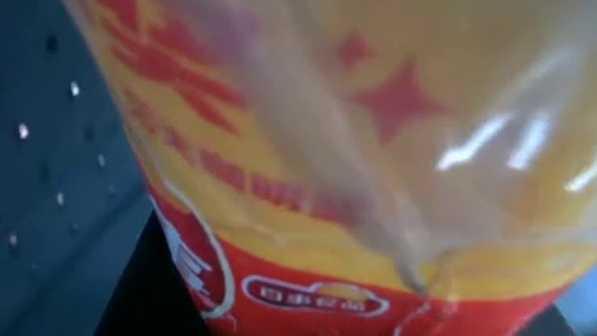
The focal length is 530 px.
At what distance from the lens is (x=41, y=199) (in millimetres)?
208

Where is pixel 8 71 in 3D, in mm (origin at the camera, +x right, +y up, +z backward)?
(-93, 31, -164)

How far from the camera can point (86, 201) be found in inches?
9.23

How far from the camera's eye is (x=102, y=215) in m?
0.253

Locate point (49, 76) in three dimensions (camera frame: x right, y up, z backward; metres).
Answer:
(-0.087, 0.032, -0.181)

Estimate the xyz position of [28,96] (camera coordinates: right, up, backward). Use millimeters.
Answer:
(-92, 24, -176)

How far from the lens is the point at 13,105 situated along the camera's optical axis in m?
0.173

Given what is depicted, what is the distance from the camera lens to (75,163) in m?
0.215

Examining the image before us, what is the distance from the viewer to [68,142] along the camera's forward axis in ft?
0.676

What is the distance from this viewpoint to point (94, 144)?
22.1 cm

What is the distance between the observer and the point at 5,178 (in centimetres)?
18.5

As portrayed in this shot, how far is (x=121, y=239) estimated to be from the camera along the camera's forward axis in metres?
0.267
